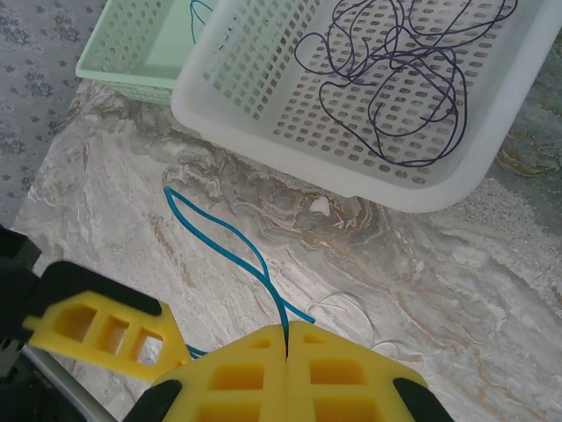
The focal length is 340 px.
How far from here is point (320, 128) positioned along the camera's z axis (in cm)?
34.7

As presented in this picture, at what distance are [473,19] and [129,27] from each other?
443 millimetres

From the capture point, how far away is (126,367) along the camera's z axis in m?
0.111

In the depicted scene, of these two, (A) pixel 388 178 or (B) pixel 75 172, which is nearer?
(A) pixel 388 178

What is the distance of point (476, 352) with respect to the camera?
0.804 ft

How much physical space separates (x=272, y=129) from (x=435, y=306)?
23.6 centimetres

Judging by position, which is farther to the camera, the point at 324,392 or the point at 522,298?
the point at 522,298

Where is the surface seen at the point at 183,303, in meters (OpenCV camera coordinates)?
(-0.108, 0.100, 0.372)

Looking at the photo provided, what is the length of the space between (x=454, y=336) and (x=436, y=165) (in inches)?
5.31

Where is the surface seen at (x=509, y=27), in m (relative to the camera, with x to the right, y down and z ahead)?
(0.193, -0.156, 0.288)

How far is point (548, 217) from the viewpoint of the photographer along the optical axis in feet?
0.812

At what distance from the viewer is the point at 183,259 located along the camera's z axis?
38.9 cm

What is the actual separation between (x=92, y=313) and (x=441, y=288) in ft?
0.799

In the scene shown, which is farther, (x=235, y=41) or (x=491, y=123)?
(x=235, y=41)

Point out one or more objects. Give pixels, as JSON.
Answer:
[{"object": "blue cable", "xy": [219, 242]}, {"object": "white basket", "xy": [263, 132]}, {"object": "thin whitish cable", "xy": [351, 303]}, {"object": "dark purple cable", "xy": [395, 97]}]

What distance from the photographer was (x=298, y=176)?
0.231m

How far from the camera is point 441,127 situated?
293 mm

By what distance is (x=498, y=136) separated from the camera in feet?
0.589
